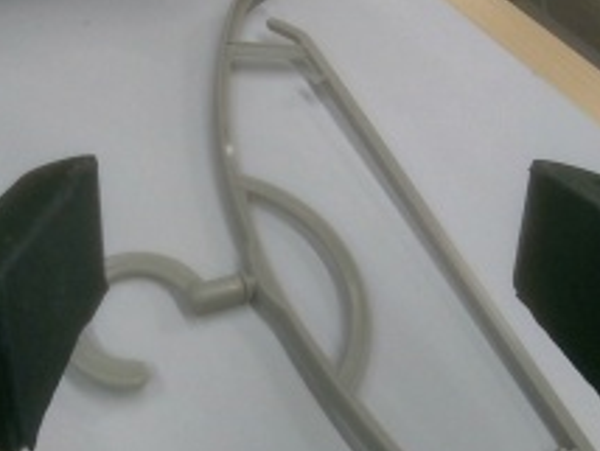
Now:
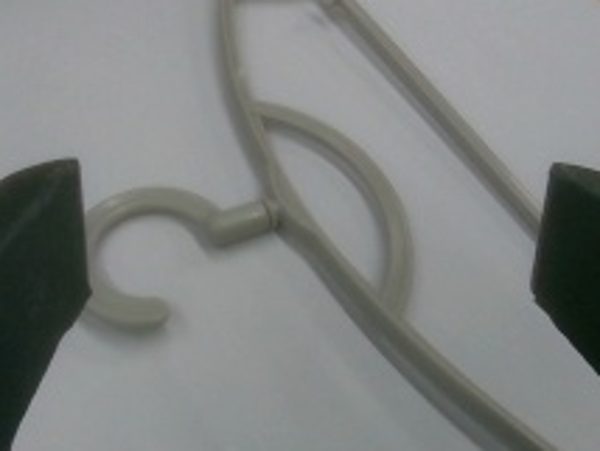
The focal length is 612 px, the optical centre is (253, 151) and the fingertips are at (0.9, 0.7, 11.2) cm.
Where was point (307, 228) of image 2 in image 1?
[277, 303]
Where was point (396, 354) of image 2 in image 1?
[347, 429]
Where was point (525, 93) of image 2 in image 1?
[488, 186]
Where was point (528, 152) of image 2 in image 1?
[484, 244]
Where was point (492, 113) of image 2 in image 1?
[456, 203]
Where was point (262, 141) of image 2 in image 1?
[244, 214]
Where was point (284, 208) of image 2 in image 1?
[259, 282]
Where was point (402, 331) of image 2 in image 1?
[353, 408]
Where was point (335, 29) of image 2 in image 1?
[321, 107]
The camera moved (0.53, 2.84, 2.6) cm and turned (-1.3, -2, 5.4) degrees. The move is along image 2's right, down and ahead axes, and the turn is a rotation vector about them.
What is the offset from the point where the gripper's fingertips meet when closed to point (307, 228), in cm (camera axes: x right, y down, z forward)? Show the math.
Match in image 1: (277, 303)
Lens distortion: small
Corrected for the turn = (277, 303) rotated by (1.3, 2, -5.4) degrees = (312, 285)
Parallax in y = 285 - 228 = 57 px
Pixels from centre = 285 - 151 = 134 px
Depth = (focal length * move down - pixels from centre * move ahead) / parallax = (612 * 2.84 - 134 * 2.6) / 57 = (1738.08 - 348.4) / 57 = 1389.68 / 57 = 24.4 cm
Right of the camera = (x - centre x) * depth / focal length = (307 - 253) * 24.4 / 612 = 2.2 cm
Down from the camera = (y - centre y) * depth / focal length = (228 - 151) * 24.4 / 612 = 3.1 cm
Offset = (right, down, depth) - fingertips = (2.2, 3.1, 24.4) - (0.9, 0.7, 11.2) = (1.3, 2.4, 13.2) cm
Would closing now pinch that exact spot? no
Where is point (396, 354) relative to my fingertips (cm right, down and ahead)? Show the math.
Match in image 1: (347, 429)
Lens distortion: small
Corrected for the turn = (347, 429) rotated by (1.3, 2, -5.4) degrees = (393, 403)
Parallax in y = 403 - 354 = 49 px
Pixels from centre = 403 - 151 = 252 px
Depth = (focal length * move down - pixels from centre * move ahead) / parallax = (612 * 2.84 - 252 * 2.6) / 49 = (1738.08 - 655.2) / 49 = 1082.88 / 49 = 22.1 cm
Right of the camera = (x - centre x) * depth / focal length = (396 - 253) * 22.1 / 612 = 5.2 cm
Down from the camera = (y - centre y) * depth / focal length = (354 - 151) * 22.1 / 612 = 7.3 cm
Offset = (right, down, depth) - fingertips = (5.2, 7.3, 22.1) - (0.9, 0.7, 11.2) = (4.3, 6.6, 10.9) cm
Would closing now pinch that exact spot? no
